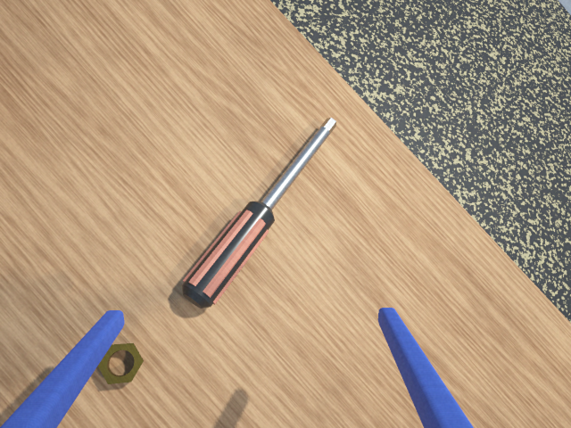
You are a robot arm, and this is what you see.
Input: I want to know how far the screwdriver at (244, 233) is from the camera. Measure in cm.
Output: 19.3
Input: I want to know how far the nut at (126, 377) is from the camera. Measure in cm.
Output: 16.5
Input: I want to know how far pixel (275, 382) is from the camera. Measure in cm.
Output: 19.3
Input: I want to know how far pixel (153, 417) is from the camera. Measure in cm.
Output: 17.1
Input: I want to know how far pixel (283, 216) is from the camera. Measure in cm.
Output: 22.3
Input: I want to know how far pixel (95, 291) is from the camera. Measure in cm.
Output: 18.0
